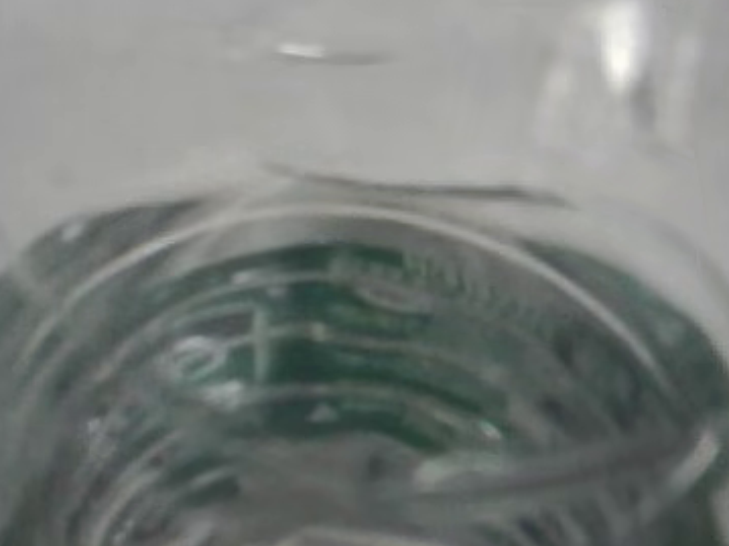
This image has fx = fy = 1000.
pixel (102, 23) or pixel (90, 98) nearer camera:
Pixel (90, 98)
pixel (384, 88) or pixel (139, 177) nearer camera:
Pixel (139, 177)
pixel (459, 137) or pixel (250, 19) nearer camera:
Pixel (459, 137)
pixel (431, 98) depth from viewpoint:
0.351 m
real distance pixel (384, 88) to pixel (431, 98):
0.017 m
